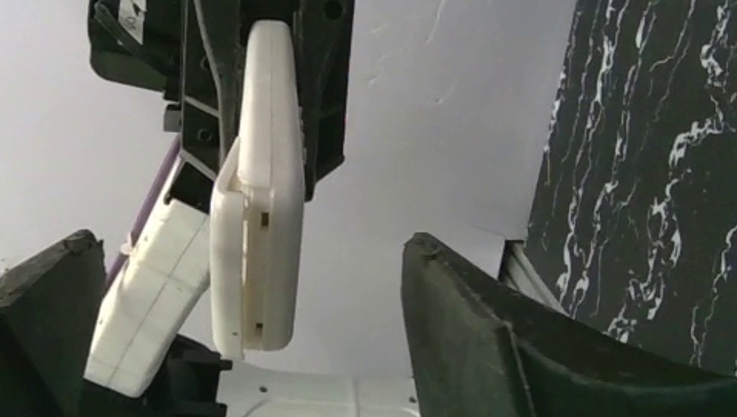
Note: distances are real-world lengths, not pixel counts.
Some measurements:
Point (370, 91) and point (366, 174) are 102 millimetres apart.
The camera is separated from point (728, 36) by 494 millimetres.
In this image, the depth of point (460, 220) is roughly 852 millimetres.
Of point (450, 159) and point (637, 270), the shallower in depth is point (637, 270).
distance from point (728, 36) to point (513, 73) is roughly 308 millimetres
Point (370, 91) is at a depth of 778 millimetres.
The depth of point (366, 174) is 816 millimetres.
